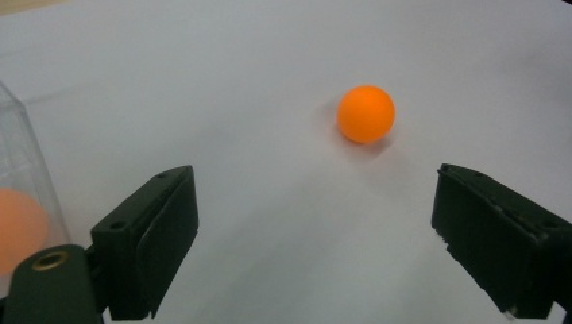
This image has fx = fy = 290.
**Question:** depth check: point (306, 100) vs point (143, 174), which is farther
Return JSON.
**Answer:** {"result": "point (306, 100)"}

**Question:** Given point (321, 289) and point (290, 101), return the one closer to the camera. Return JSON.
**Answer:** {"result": "point (321, 289)"}

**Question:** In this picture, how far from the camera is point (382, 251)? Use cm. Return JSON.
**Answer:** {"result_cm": 17.1}

